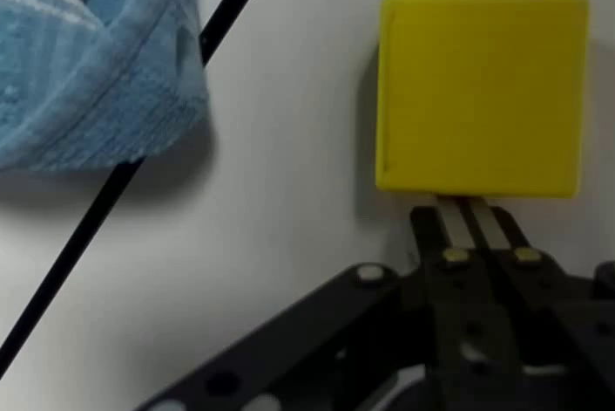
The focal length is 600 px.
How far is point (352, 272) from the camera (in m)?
0.12
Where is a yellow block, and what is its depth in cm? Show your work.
Location: (482, 53)
Edge pixels: (379, 90), (582, 97)
Span in pixels = √((582 − 379)² + (97 − 90)²) = 203 px
Real span ≈ 5.0 cm
Distance = focal length × real span ÷ span in pixels = 600 × 5.0 ÷ 203 = 14.8 cm
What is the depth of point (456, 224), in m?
0.15
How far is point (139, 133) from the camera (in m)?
0.14
